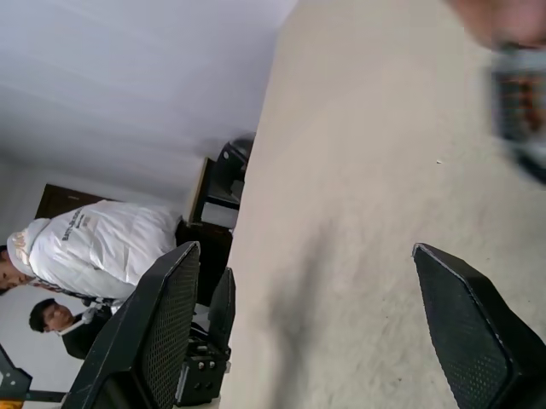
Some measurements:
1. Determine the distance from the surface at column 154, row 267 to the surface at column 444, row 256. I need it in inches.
approximately 3.0in
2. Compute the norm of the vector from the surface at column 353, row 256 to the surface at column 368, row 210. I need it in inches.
approximately 1.5in
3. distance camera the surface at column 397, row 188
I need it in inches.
approximately 9.2in
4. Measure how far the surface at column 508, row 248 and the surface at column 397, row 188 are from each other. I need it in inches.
approximately 3.6in
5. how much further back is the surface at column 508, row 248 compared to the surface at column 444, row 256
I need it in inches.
approximately 2.3in
